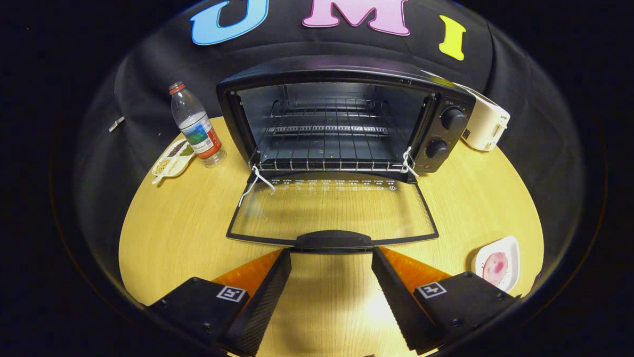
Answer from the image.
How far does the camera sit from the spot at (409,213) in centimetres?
23.5 centimeters.

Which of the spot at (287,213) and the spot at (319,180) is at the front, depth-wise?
The spot at (287,213) sits closer.

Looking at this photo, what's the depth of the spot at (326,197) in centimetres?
Depth: 26.9 centimeters.

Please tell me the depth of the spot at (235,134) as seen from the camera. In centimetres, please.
That's 21.5 centimeters.

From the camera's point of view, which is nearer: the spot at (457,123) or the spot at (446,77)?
It looks like the spot at (457,123) is nearer.

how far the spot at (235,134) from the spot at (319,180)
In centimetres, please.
~16.4 centimeters

